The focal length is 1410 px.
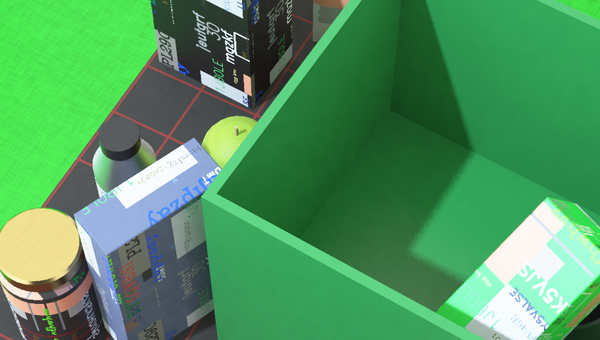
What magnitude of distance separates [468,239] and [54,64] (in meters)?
1.156

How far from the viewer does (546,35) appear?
100.0 cm

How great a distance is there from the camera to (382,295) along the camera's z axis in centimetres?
85.8

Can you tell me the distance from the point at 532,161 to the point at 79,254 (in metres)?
0.375

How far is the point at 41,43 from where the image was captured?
85.17 inches

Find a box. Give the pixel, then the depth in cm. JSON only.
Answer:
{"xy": [152, 247], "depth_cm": 95.5}

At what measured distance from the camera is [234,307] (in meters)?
1.008

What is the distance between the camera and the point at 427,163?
116.2cm

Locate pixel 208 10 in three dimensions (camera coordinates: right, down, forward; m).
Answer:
(-0.072, -0.125, 1.110)

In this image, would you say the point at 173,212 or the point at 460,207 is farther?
the point at 460,207

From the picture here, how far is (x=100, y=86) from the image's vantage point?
2122 mm

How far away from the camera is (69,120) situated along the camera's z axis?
209.0 cm

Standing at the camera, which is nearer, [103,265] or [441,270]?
[103,265]

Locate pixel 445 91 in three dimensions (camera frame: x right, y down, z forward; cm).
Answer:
(11.6, -6.2, 112.4)

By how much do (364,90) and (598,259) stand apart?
0.894 ft

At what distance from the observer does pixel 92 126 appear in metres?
2.084

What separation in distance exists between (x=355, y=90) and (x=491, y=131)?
0.430ft

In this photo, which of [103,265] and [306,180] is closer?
[103,265]
